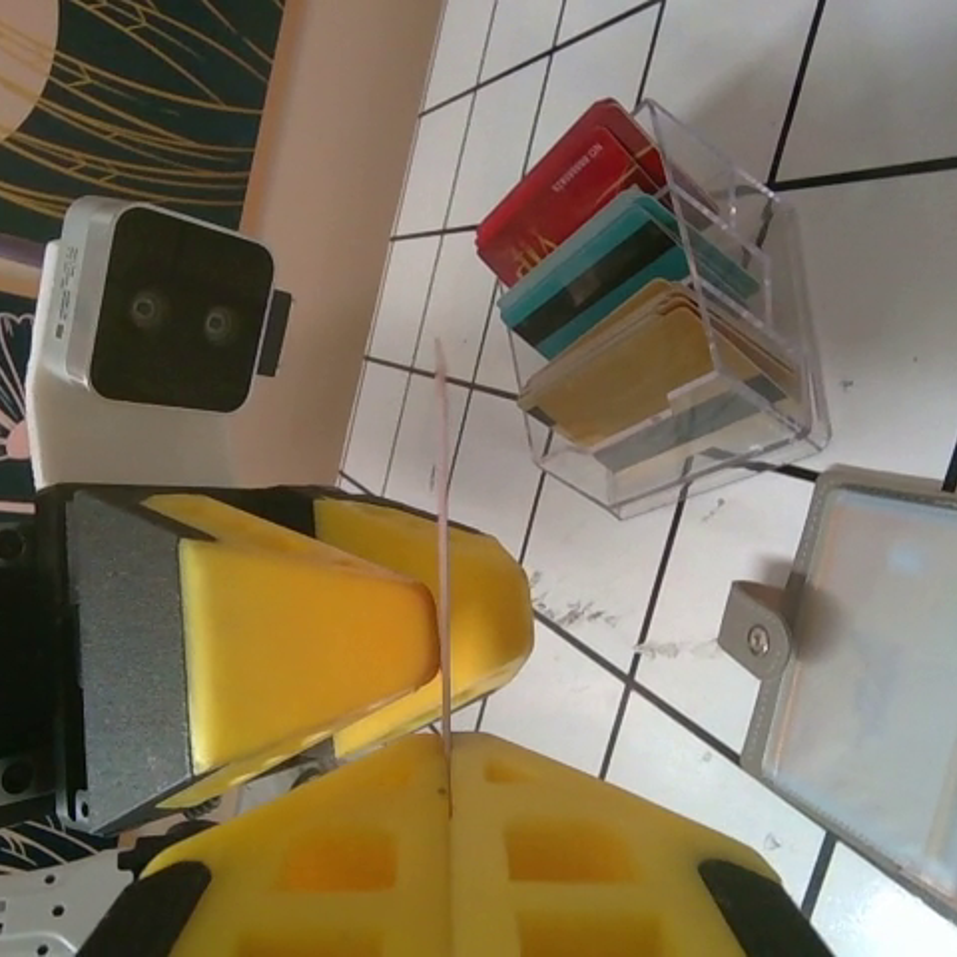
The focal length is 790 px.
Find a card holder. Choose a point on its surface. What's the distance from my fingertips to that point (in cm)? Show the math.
Where the fingertips would meet: pixel (451, 777), depth ≈ 9.3 cm
Card holder: pixel (916, 678), depth ≈ 21.1 cm
Forward = object depth - fingertip depth = 21.1 - 9.3 = 11.8 cm
Right of the fingertips ≈ 12.8 cm
Down from the fingertips ≈ 1.8 cm
Distance = sqrt(forward^2 + right^2 + down^2) = sqrt(11.8^2 + 12.8^2 + 1.8^2) = 17.5 cm
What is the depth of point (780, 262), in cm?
28.3
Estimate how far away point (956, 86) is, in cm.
23.3
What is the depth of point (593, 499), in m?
0.355
